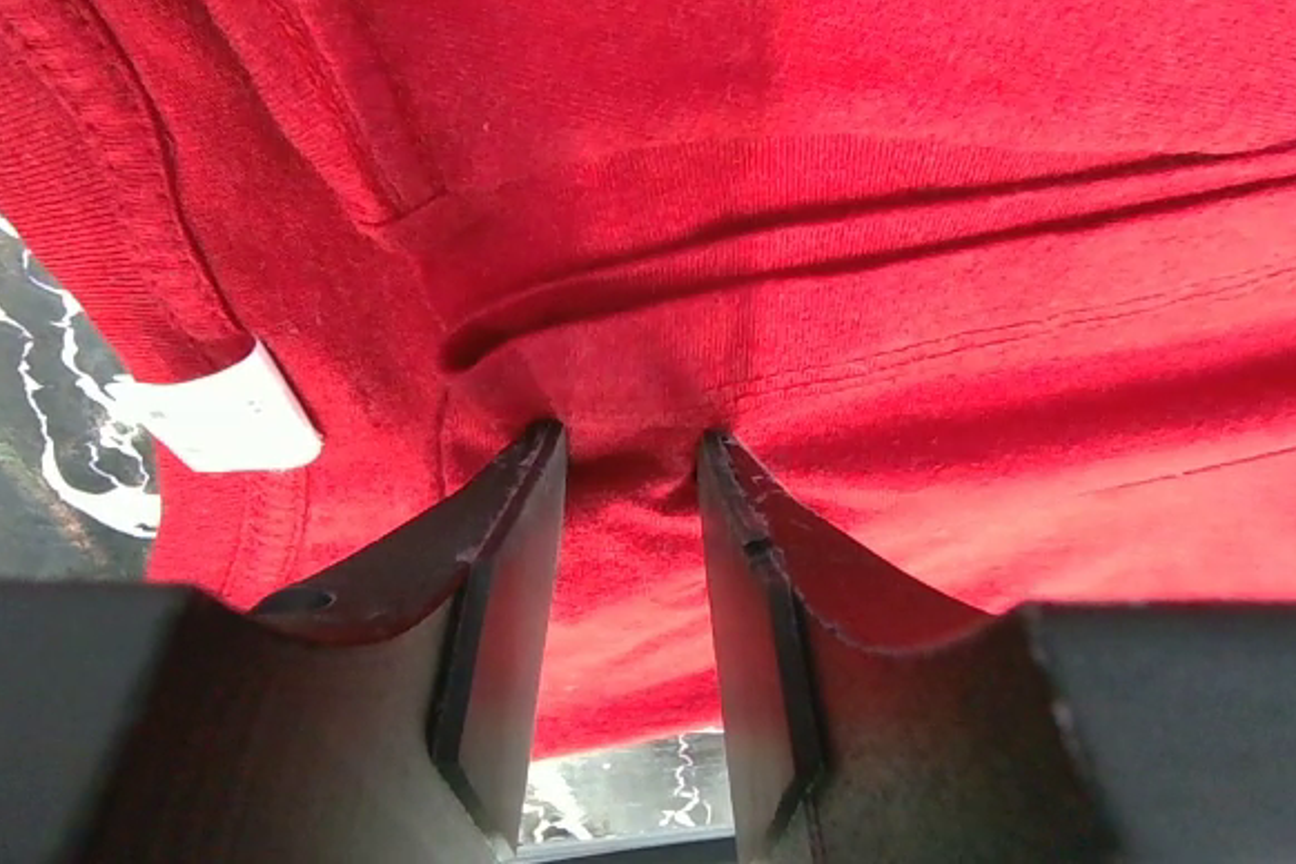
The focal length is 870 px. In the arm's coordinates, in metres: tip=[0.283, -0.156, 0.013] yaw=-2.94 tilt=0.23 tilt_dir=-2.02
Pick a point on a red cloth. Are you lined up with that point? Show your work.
Red cloth: at (887, 139)
Where the gripper would land: (624, 450)
Error right in the image ≈ 0.033 m
Error up in the image ≈ 0.058 m
Image right, in the arm's axes = (cos(yaw), sin(yaw)) = (cos(-2.94), sin(-2.94)) = (-0.980, -0.200)
Image up, in the arm's axes = (-sin(yaw), cos(yaw)) = (0.200, -0.980)
Move = error right · image right + error up · image up = 0.033 · (-0.980, -0.200) + 0.058 · (0.200, -0.980) = (-0.021, -0.063) m
Target = tip + move = (0.283, -0.156) + (-0.021, -0.063) = (0.262, -0.219) m
Distance to move = √((-0.021)² + (-0.063)²) = 0.066 m
Lined up (within 0.02 m)? 0.066 ≥ 0.02, so no
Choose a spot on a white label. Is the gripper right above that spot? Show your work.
White label: at (228, 419)
Where the gripper would land: (624, 450)
Error right in the image ≈ -0.061 m
Error up in the image ≈ 0.018 m
Image right, in the arm's axes = (cos(yaw), sin(yaw)) = (cos(-2.94), sin(-2.94)) = (-0.980, -0.200)
Image up, in the arm's axes = (-sin(yaw), cos(yaw)) = (0.200, -0.980)
Move = error right · image right + error up · image up = -0.061 · (-0.980, -0.200) + 0.018 · (0.200, -0.980) = (0.063, -0.005) m
Target = tip + move = (0.283, -0.156) + (0.063, -0.005) = (0.346, -0.161) m
Distance to move = √(0.063² + (-0.005)²) = 0.063 m
Lined up (within 0.02 m)? 0.063 ≥ 0.02, so no
